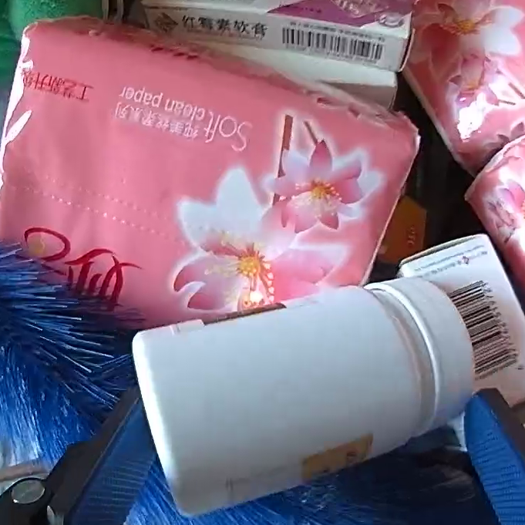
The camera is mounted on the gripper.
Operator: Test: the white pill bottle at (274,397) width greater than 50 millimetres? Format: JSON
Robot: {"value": false}
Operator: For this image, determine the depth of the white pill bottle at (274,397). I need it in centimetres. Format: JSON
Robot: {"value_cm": 9.2}
